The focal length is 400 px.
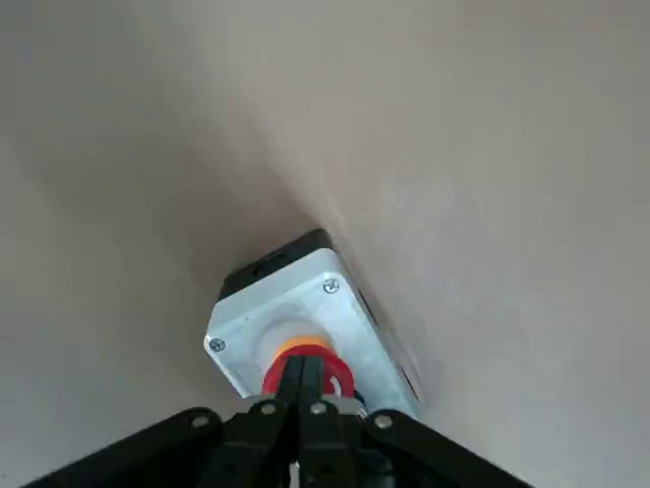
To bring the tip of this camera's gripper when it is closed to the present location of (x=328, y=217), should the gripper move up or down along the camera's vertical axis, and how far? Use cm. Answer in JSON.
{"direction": "up", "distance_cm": 7.0}

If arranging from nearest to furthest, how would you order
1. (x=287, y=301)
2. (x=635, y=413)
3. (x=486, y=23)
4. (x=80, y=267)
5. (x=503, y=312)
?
(x=287, y=301) → (x=486, y=23) → (x=80, y=267) → (x=503, y=312) → (x=635, y=413)

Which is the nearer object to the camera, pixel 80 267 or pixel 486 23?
pixel 486 23

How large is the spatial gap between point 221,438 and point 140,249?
158 millimetres

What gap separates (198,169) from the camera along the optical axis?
0.704ft

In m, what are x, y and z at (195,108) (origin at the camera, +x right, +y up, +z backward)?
(-0.068, 0.073, -0.204)

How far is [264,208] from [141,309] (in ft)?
0.33

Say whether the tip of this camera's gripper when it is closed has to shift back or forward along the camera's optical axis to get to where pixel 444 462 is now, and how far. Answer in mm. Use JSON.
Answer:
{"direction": "back", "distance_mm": 69}

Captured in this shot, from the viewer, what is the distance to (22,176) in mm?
207

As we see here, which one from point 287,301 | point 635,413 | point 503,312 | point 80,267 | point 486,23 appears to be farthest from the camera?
point 635,413

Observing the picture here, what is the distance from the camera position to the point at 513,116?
220mm

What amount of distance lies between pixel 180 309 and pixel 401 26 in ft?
0.66

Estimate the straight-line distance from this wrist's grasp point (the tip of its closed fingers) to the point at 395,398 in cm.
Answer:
6.1

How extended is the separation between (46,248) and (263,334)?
0.473ft

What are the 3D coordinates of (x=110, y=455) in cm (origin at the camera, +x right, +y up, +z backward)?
(-4.9, -4.7, -8.9)

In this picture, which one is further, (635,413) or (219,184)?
(635,413)

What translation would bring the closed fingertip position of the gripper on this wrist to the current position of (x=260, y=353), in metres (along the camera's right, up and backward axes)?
(-0.022, 0.004, -0.022)

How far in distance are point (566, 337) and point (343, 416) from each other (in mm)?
235

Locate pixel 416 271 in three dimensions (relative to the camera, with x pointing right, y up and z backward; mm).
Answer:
(57, -14, -248)

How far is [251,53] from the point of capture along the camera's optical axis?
0.20 metres

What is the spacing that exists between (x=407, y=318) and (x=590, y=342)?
0.457 feet

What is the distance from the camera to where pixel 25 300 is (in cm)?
23.1

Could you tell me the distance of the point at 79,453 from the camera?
27.3 centimetres

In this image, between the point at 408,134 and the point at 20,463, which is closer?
the point at 408,134

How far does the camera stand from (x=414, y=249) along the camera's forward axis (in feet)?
0.80

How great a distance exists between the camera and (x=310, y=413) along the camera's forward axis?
0.11m

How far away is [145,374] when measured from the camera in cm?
25.6
